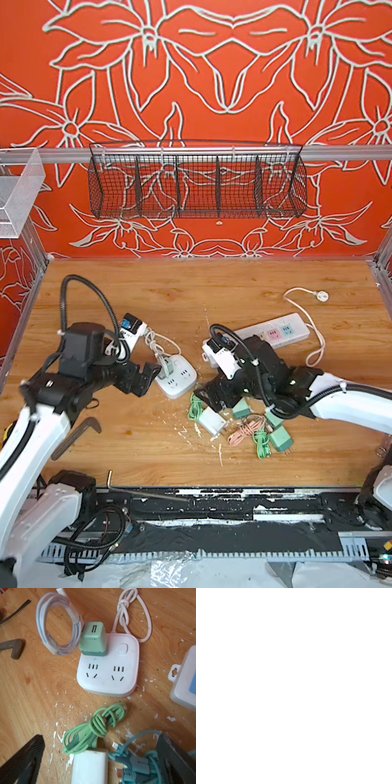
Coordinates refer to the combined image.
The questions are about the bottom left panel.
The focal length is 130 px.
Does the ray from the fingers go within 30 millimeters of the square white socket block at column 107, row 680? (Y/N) Y
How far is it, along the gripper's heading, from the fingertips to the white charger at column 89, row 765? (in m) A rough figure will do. about 0.03 meters
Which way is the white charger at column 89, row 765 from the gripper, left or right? left
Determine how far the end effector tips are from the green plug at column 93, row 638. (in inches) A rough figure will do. about 4 inches
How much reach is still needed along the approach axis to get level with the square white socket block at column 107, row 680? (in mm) about 101 millimeters
